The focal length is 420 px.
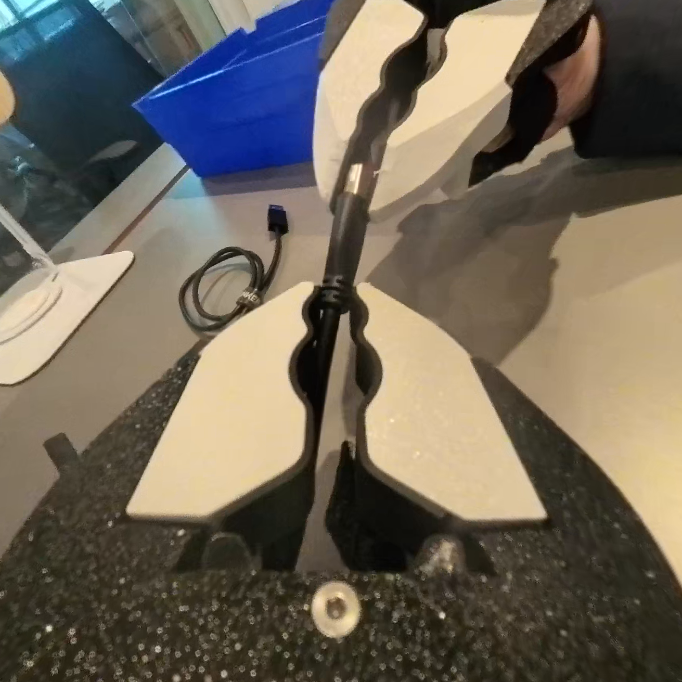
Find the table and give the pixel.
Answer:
(642,358)

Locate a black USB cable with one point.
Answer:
(343, 234)

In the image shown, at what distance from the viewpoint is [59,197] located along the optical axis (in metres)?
2.87

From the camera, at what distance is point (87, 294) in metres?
0.40

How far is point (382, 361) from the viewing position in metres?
0.10

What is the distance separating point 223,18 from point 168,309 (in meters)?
4.39

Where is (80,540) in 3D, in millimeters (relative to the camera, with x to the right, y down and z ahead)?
(-37, 28, 61)

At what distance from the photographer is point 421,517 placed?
0.07m

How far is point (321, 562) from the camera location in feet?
0.53

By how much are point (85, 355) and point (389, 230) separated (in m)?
0.26

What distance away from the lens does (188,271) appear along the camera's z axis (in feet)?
1.18

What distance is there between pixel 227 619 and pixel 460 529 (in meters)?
0.03

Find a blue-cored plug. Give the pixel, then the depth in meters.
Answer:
(278,219), 0.330 meters

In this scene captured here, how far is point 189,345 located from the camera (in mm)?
285

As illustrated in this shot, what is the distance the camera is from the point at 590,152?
9.01 inches

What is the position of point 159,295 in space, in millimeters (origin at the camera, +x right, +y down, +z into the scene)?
(-154, -41, 351)

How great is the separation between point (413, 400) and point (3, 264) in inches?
144.15
